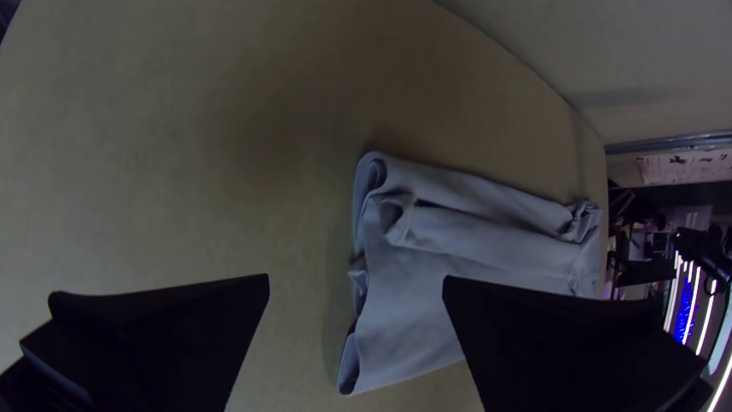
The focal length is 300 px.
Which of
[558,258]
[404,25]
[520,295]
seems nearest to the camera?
[520,295]

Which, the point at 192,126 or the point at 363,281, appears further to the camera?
the point at 363,281

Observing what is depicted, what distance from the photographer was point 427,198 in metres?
0.236

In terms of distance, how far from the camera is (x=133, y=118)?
12.8 centimetres

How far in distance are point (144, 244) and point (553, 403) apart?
0.192m

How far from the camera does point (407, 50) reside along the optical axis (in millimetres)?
243

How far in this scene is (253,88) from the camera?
0.169 m

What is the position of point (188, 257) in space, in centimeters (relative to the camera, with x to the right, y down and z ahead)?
(-10.3, 3.0, 14.8)

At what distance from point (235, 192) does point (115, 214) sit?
7.8 centimetres

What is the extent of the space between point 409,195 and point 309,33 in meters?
0.146

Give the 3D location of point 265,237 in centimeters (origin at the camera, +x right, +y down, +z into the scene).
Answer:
(-6.1, 1.9, 17.4)

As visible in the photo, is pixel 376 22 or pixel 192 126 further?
pixel 376 22

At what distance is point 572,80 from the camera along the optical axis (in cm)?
42.3

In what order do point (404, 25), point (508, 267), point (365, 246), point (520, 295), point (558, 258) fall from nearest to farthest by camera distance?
point (520, 295)
point (365, 246)
point (404, 25)
point (508, 267)
point (558, 258)

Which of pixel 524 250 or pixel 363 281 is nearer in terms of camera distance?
pixel 363 281

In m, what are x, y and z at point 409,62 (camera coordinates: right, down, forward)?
(0.041, -0.130, 0.244)

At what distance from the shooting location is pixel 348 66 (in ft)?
0.681

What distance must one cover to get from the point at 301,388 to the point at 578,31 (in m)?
0.533

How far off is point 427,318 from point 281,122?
19.9 cm

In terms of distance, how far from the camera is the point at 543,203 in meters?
0.359

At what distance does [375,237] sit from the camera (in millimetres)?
211

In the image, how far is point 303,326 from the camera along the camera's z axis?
0.614ft

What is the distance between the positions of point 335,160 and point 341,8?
133 millimetres
